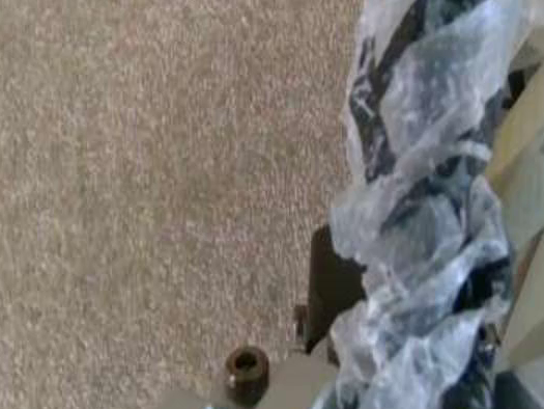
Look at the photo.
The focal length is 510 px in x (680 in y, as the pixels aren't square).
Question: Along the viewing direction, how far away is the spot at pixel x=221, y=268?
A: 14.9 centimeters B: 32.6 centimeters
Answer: B

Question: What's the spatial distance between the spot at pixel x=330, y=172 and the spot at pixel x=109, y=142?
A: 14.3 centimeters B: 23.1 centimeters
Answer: A

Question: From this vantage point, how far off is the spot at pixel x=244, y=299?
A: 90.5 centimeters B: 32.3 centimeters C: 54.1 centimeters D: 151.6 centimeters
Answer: B

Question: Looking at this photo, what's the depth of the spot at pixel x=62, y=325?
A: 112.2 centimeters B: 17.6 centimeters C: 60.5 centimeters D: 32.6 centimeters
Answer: D

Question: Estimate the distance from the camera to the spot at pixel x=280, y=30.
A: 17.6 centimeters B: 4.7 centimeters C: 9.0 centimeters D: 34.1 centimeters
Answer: D

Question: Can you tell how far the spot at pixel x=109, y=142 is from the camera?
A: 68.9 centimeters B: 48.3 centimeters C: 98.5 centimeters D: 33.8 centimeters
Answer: D

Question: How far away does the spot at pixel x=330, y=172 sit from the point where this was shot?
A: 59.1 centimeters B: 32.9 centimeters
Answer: B

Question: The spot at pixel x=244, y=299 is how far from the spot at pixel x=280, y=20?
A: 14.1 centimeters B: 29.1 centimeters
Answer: A

